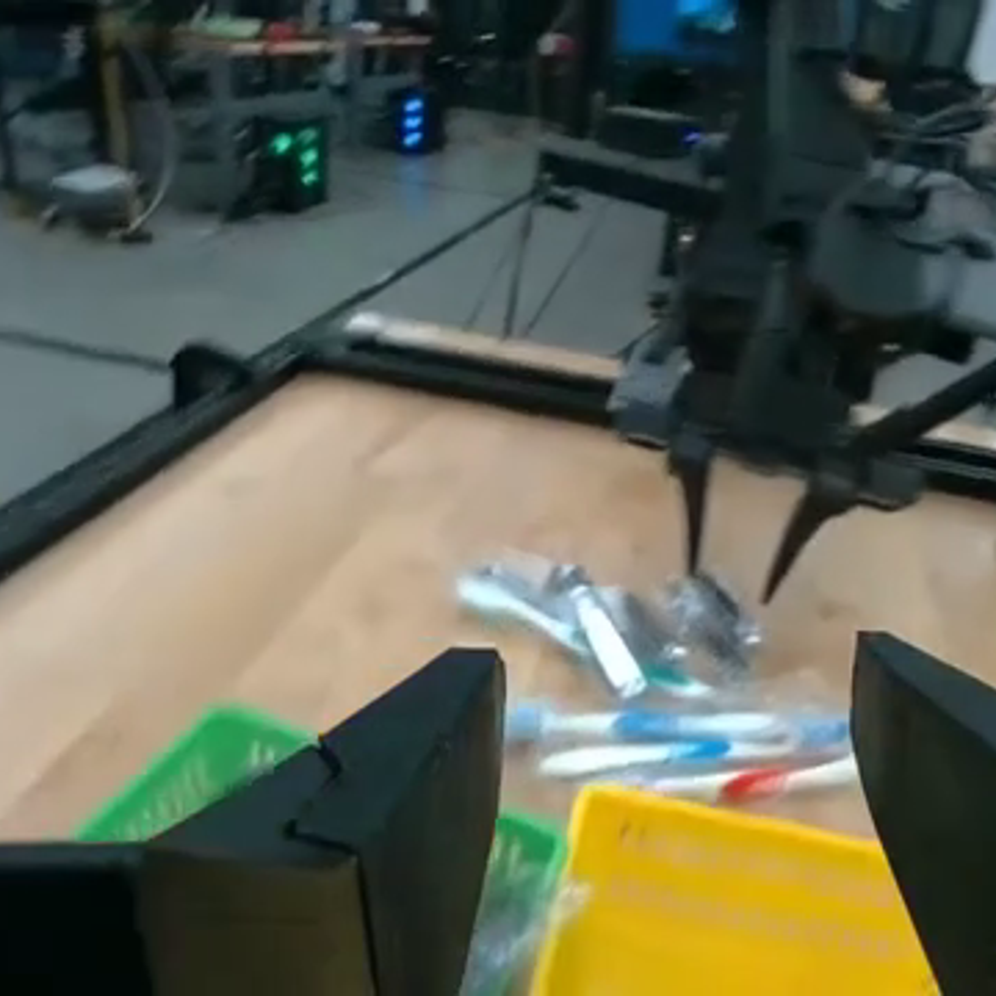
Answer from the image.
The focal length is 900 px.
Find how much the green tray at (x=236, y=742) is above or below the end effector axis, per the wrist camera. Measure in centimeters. 15.2 down
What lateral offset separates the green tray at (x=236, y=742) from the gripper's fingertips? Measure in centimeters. 15.1 to the left
